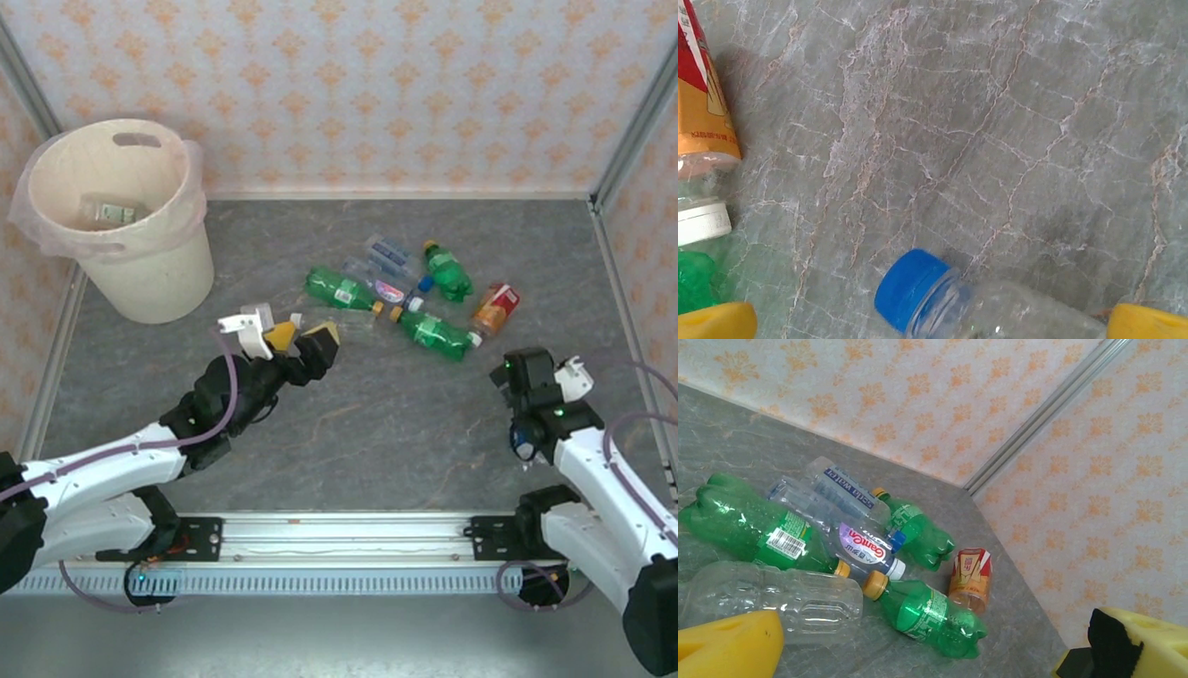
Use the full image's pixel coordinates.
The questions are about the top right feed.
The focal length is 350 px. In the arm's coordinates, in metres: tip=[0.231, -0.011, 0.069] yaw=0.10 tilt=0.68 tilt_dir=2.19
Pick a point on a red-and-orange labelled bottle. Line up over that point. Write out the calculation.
Red-and-orange labelled bottle: pixel (679, 86)
Spot straight below the gripper: (983, 290)
Error right in the picture: about -0.138 m
Error up in the picture: about 0.095 m
Picture right, in the arm's axes = (cos(yaw), sin(yaw)) = (cos(0.10), sin(0.10)) = (0.995, 0.100)
Picture up, in the arm's axes = (-sin(yaw), cos(yaw)) = (-0.100, 0.995)
Move = error right * picture right + error up * picture up = -0.138 * (0.995, 0.100) + 0.095 * (-0.100, 0.995) = (-0.147, 0.081) m
New position = tip + move = (0.231, -0.011) + (-0.147, 0.081) = (0.084, 0.070) m
Length of the move = sqrt((-0.147)^2 + 0.081^2) = 0.168 m
Lined up before moving (within 0.02 m)? 0.168 >= 0.02, so no
